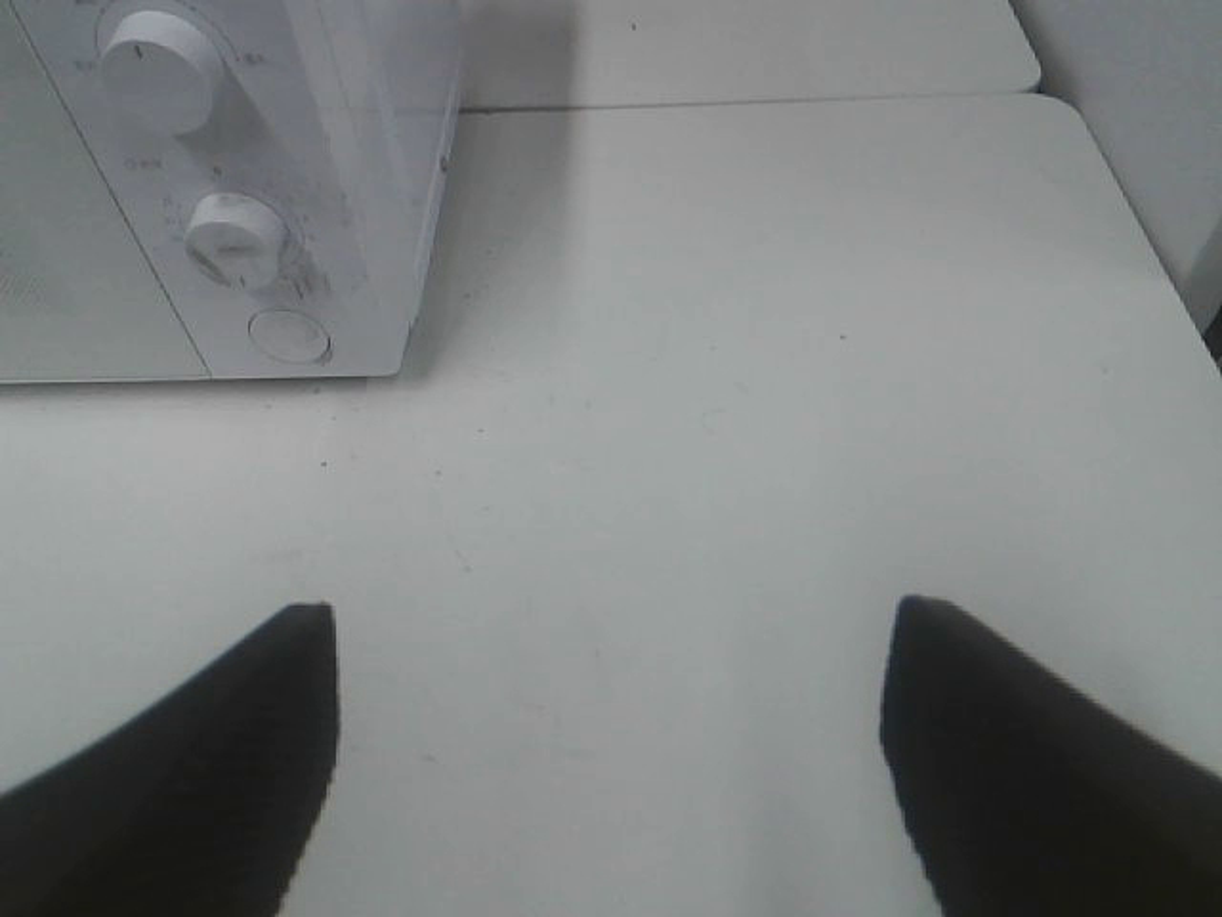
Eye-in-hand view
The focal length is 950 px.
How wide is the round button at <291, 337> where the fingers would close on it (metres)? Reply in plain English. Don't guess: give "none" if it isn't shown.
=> 0.035 metres, roughly.
